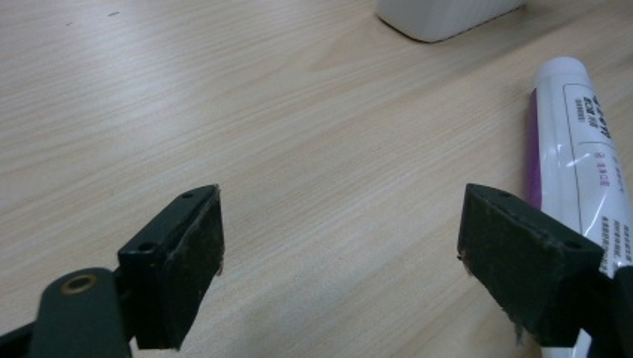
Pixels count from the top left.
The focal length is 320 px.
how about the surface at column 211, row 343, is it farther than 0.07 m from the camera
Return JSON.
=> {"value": true}
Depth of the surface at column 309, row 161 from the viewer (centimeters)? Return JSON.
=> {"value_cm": 16.6}
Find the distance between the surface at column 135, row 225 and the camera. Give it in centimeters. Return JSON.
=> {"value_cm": 13.9}
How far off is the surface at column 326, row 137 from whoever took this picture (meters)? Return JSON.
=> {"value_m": 0.178}
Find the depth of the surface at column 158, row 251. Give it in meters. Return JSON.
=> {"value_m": 0.063}
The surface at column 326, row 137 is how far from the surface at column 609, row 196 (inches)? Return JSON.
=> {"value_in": 4.9}
